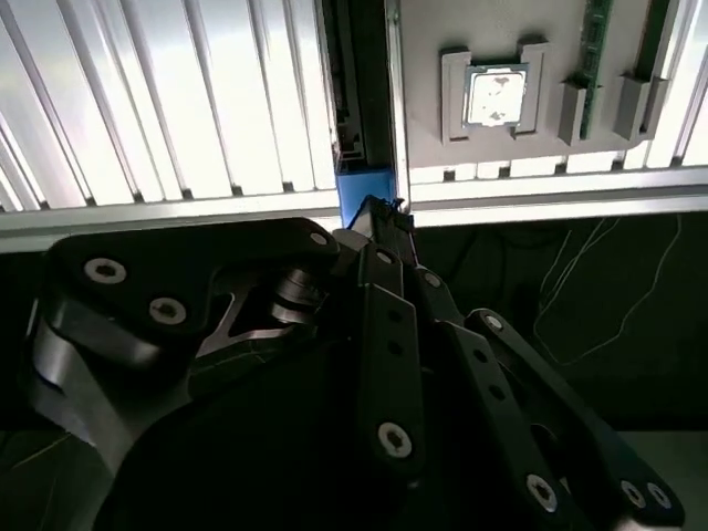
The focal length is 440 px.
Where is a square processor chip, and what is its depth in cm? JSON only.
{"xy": [495, 89], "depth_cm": 26.7}
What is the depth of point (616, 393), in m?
1.620
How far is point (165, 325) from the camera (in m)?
0.069
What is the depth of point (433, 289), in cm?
12.3
